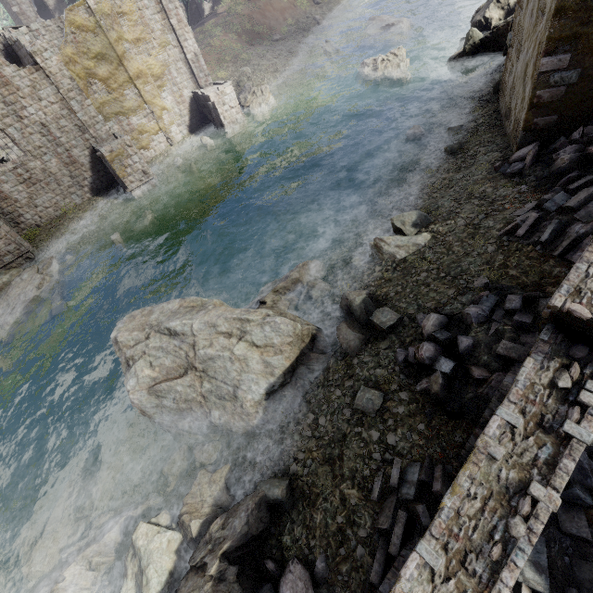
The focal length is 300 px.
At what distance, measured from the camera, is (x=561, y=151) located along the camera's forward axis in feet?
29.3

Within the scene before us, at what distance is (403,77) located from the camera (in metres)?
21.2

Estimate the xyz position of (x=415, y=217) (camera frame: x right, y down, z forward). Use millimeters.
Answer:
(4414, -2937, 10992)

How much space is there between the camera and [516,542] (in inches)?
137

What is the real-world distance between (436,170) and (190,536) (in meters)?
15.8

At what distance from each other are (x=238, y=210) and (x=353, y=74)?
641 inches

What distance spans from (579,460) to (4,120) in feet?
100

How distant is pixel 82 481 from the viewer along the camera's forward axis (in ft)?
35.1

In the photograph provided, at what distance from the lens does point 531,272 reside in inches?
293

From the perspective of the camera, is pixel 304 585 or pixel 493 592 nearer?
pixel 493 592

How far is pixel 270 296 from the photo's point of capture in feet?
36.5

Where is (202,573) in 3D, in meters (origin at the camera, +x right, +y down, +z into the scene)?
(-2.00, 5.89, 6.32)

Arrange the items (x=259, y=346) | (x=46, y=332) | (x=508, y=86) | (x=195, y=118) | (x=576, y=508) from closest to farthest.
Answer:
(x=576, y=508), (x=259, y=346), (x=508, y=86), (x=46, y=332), (x=195, y=118)

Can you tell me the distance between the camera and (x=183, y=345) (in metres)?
9.62

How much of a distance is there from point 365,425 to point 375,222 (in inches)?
351

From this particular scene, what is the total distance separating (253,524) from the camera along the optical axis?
6.58 meters

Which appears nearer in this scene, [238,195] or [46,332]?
[46,332]

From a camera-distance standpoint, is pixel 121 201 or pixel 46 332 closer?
pixel 46 332

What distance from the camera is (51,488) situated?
11289 millimetres

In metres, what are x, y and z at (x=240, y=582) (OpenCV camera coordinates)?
(-1.16, 5.92, 6.14)

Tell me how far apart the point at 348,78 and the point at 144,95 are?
16961 mm

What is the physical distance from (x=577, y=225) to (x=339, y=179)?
1269 cm

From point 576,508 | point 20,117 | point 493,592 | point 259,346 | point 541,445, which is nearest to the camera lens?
point 493,592
